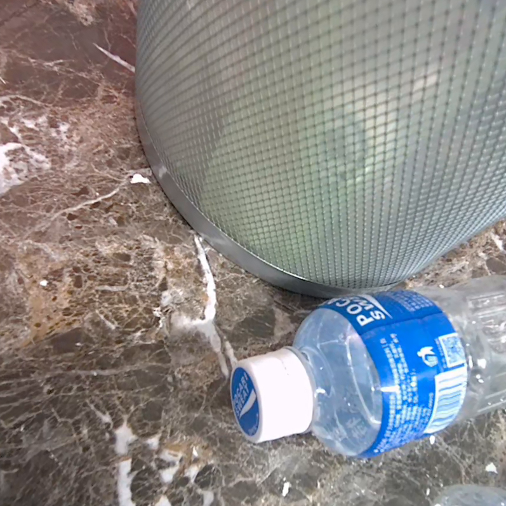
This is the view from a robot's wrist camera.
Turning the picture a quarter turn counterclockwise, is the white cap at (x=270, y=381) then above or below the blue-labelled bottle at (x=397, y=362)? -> below
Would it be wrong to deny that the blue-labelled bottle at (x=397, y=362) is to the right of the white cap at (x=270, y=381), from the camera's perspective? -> yes
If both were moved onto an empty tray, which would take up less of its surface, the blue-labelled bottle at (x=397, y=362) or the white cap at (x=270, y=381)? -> the white cap
